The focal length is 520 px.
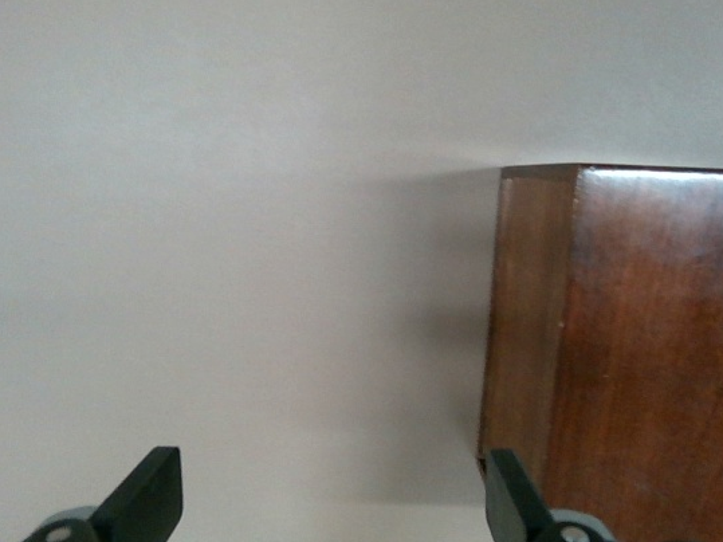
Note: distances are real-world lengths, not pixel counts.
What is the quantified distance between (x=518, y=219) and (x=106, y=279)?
452mm

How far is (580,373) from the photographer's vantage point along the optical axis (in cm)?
37.8

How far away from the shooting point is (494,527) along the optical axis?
0.14 m

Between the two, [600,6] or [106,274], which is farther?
[106,274]

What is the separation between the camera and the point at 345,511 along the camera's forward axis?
63.6cm

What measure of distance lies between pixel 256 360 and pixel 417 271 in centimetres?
21.2

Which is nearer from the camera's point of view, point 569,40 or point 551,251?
point 551,251

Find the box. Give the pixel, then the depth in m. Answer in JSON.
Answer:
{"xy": [659, 354], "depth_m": 0.375}

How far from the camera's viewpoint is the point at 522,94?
1.793ft

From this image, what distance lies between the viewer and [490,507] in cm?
15.0

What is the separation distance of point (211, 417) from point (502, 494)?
1.777ft

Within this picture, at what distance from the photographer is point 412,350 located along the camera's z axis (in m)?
0.60

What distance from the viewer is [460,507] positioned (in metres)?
0.63

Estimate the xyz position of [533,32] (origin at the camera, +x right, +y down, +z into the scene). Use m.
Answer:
(0.177, -0.246, 0.536)

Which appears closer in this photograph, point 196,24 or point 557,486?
point 557,486

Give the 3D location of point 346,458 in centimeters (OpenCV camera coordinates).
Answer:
(-1.8, 22.6, 62.3)

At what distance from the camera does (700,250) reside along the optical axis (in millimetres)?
361
